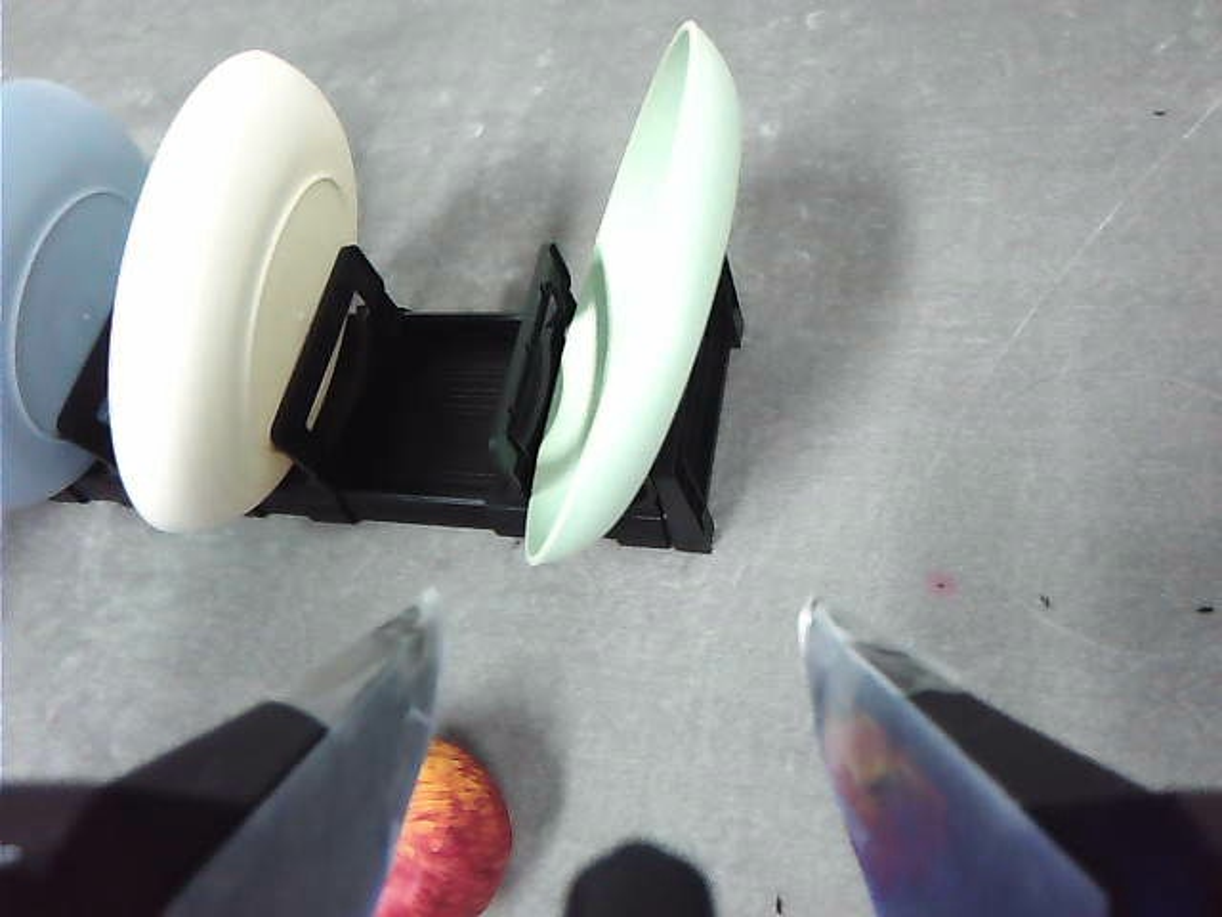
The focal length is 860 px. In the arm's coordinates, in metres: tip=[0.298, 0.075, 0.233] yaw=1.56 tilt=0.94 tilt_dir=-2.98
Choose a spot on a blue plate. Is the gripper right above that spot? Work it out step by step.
Blue plate: pixel (69, 161)
Where the gripper would land: (755, 835)
Error right in the image: about -0.252 m
Error up in the image: about 0.242 m
Image right, in the arm's axes = (cos(yaw), sin(yaw)) = (cos(1.56), sin(1.56)) = (0.011, 1.000)
Image up, in the arm's axes = (-sin(yaw), cos(yaw)) = (-1.000, 0.011)
Move = error right * image right + error up * image up = -0.252 * (0.011, 1.000) + 0.242 * (-1.000, 0.011) = (-0.245, -0.249) m
New position = tip + move = (0.298, 0.075) + (-0.245, -0.249) = (0.053, -0.174) m
Length of the move = sqrt((-0.245)^2 + (-0.249)^2) = 0.349 m
Lined up (within 0.02 m)? 0.349 >= 0.02, so no
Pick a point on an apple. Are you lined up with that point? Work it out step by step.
Apple: pixel (455, 839)
Where the gripper would land: (755, 835)
Error right in the image: about -0.094 m
Error up in the image: about -0.006 m
Image right, in the arm's axes = (cos(yaw), sin(yaw)) = (cos(1.56), sin(1.56)) = (0.011, 1.000)
Image up, in the arm's axes = (-sin(yaw), cos(yaw)) = (-1.000, 0.011)
Move = error right * image right + error up * image up = -0.094 * (0.011, 1.000) + (-0.006) * (-1.000, 0.011) = (0.005, -0.094) m
New position = tip + move = (0.298, 0.075) + (0.005, -0.094) = (0.303, -0.019) m
Length of the move = sqrt(0.005^2 + (-0.094)^2) = 0.094 m
Lined up (within 0.02 m)? 0.094 >= 0.02, so no
